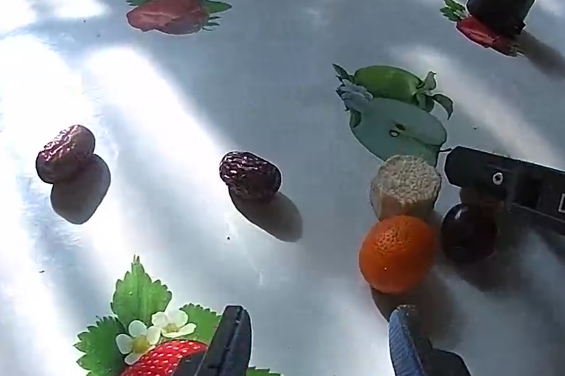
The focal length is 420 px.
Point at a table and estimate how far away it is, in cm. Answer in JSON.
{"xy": [254, 74], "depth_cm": 23.4}
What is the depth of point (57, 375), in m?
0.12
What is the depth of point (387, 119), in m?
0.23
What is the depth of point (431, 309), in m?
0.17
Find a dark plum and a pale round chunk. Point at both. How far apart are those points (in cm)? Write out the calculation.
Dark plum: at (467, 232), depth ≈ 17.8 cm
Pale round chunk: at (406, 188), depth ≈ 17.9 cm
Offset across the image ≈ 3.4 cm
Depth offset = 17.9 - 17.8 = 0.1 cm
Distance = sqrt(offset across the image^2 + depth offset^2) = sqrt(3.4^2 + 0.1^2) = 3.4 cm
